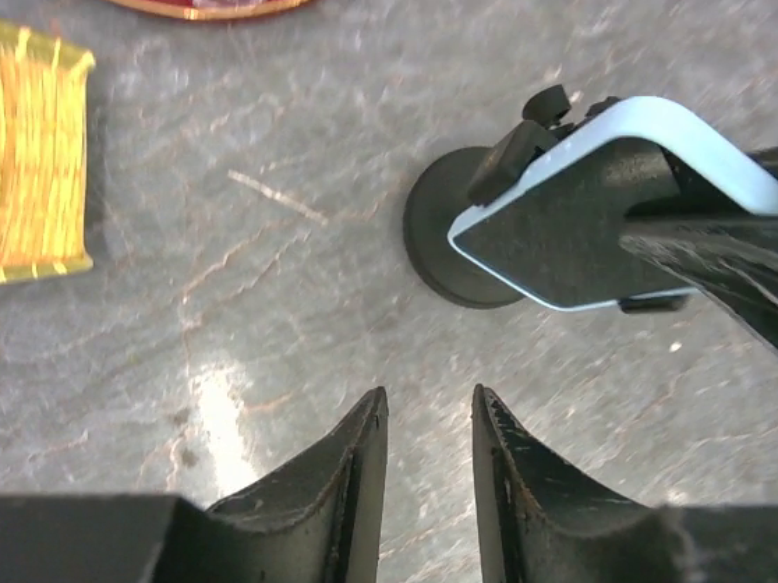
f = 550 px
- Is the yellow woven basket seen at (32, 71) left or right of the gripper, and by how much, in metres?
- 0.226 metres left
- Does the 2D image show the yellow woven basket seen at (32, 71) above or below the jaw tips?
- above
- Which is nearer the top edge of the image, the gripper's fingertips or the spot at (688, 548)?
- the gripper's fingertips
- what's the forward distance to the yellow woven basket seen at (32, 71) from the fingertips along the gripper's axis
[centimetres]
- 22.9 centimetres
